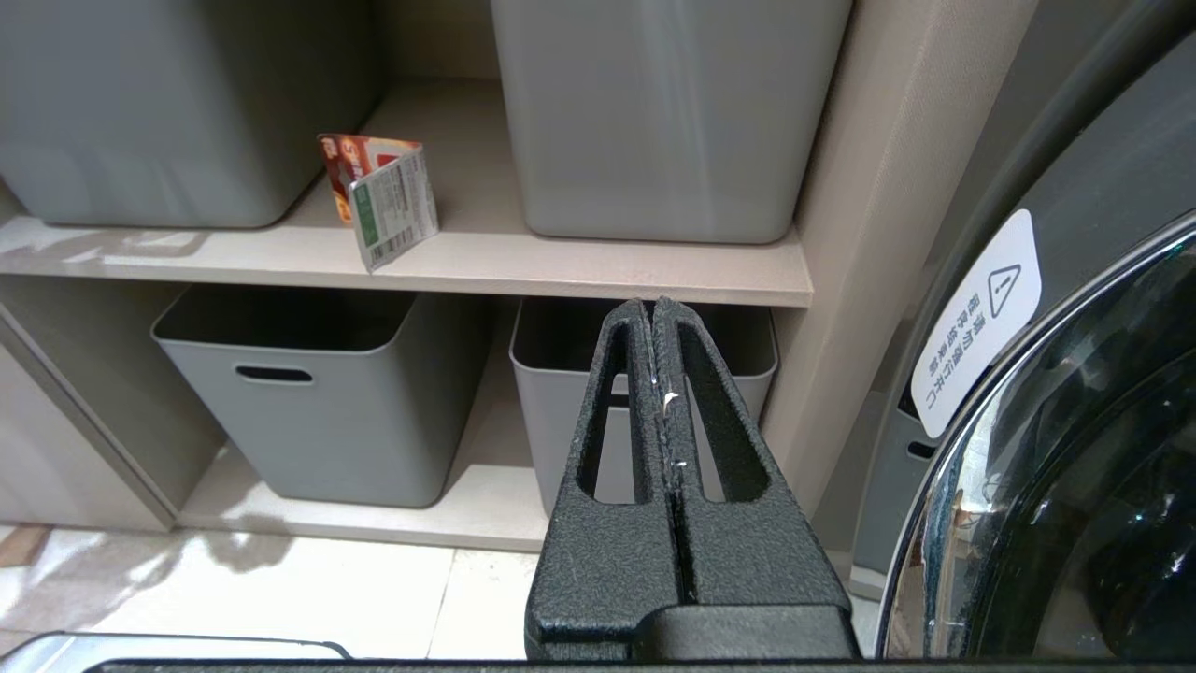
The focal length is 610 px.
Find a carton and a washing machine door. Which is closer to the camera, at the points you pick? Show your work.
Carton: pixel (383, 191), depth ≈ 47.4 cm
Washing machine door: pixel (1074, 467), depth ≈ 19.3 cm
Comparison: 19.3 < 47.4
Answer: washing machine door
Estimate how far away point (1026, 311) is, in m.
0.207
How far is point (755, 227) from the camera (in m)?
0.501
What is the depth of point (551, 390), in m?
0.582
